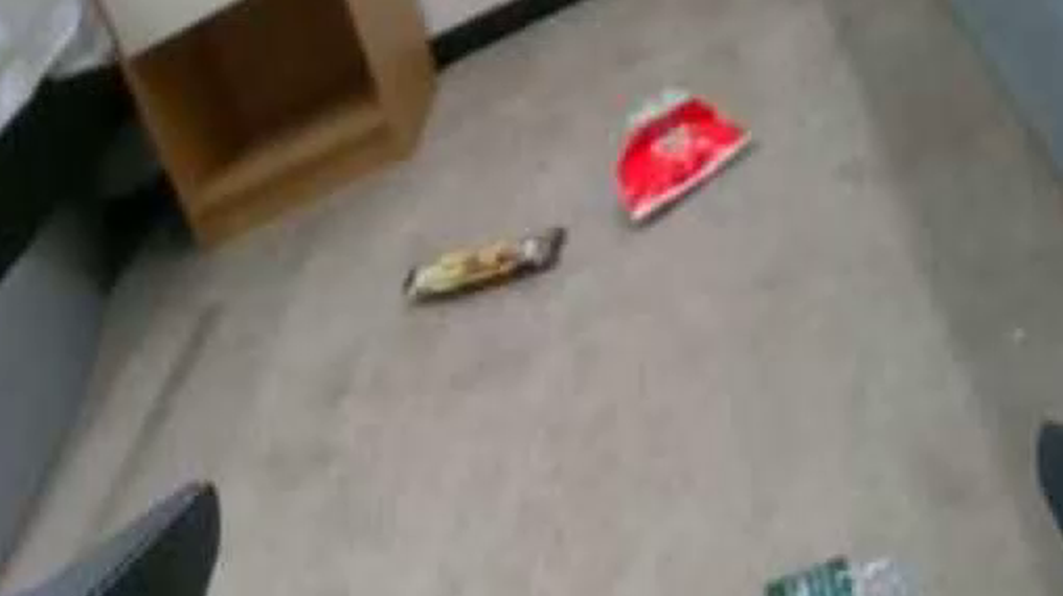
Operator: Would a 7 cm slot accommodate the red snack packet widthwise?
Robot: no
